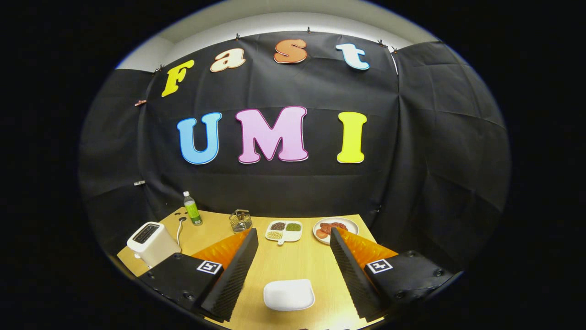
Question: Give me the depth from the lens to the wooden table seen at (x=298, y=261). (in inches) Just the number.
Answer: 17.4

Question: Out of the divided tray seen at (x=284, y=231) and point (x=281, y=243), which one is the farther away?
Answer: divided tray seen at (x=284, y=231)

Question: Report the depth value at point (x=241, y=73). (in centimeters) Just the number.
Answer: 62.4

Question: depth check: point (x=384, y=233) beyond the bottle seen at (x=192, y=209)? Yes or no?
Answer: Yes.

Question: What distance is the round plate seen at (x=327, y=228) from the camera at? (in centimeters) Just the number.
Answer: 59.8

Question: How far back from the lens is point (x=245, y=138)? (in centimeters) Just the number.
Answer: 71.7

